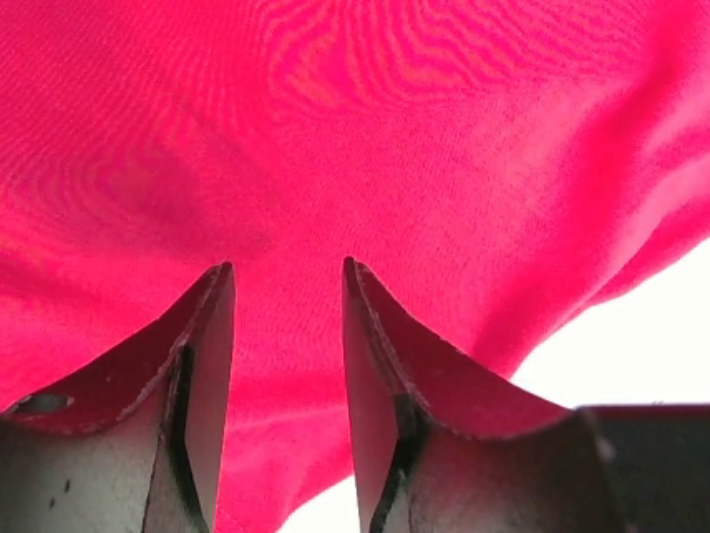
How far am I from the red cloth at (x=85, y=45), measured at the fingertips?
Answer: Roughly 2.6 inches.
